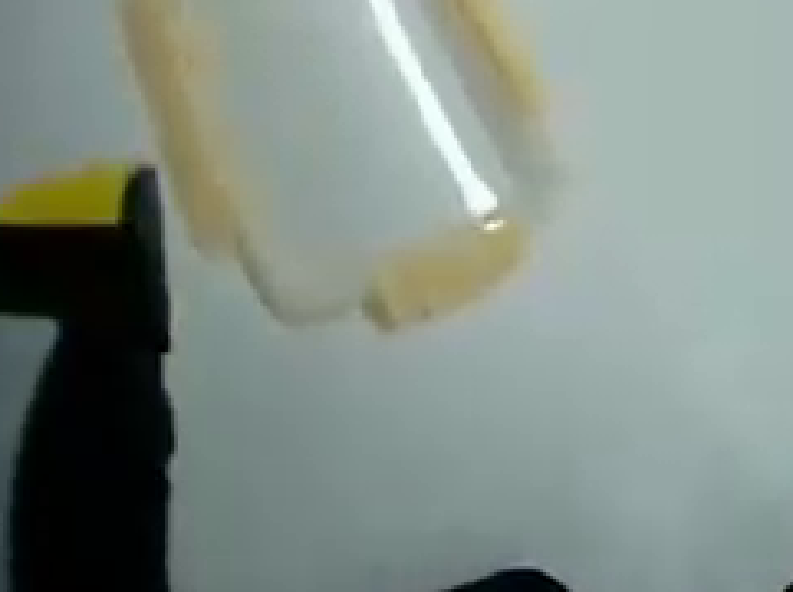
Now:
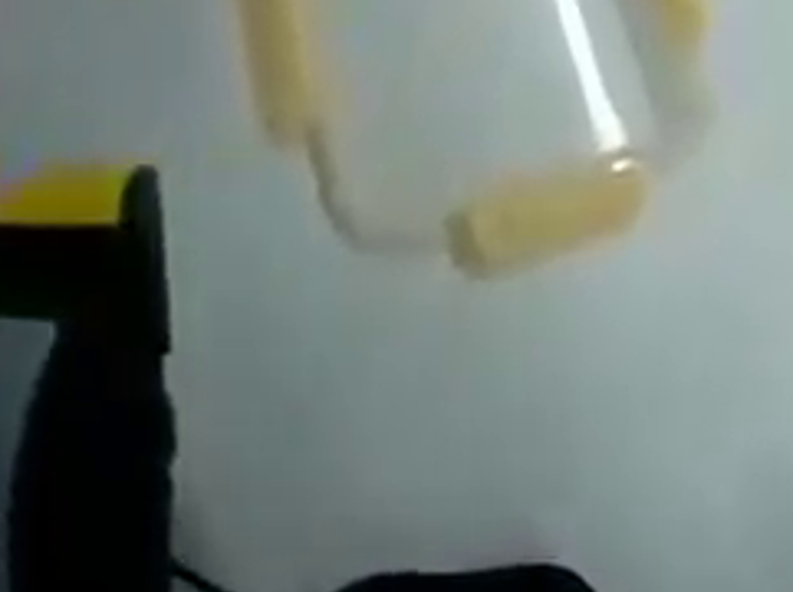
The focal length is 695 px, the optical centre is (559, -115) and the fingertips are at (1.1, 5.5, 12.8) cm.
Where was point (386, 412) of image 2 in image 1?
[345, 458]
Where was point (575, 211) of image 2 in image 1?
[466, 267]
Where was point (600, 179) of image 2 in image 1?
[480, 238]
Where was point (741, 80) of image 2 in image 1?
[591, 145]
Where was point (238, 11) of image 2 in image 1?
[156, 143]
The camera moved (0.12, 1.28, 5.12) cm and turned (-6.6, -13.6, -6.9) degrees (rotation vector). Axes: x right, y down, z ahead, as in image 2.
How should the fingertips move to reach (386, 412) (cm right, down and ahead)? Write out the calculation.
Same point in image 1: (345, 458)
Lens distortion: too large to triangulate
Estimated depth ≈ 16.9 cm
Right of the camera ≈ -5.5 cm
Down from the camera ≈ 16.9 cm
From the fingertips = (right, down, depth) - fingertips = (-5.5, 16.9, 16.9) - (1.1, 5.5, 12.8) = (-6.6, 11.4, 4.1) cm
Between the fingers? no
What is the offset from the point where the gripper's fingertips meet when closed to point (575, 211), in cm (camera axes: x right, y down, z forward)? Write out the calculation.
Same point in image 1: (466, 267)
Lens distortion: too large to triangulate
Estimated depth ≈ 22.0 cm
Right of the camera ≈ 0.6 cm
Down from the camera ≈ 11.2 cm
From the fingertips = (right, down, depth) - fingertips = (0.6, 11.2, 22.0) - (1.1, 5.5, 12.8) = (-0.5, 5.7, 9.2) cm
Between the fingers? no
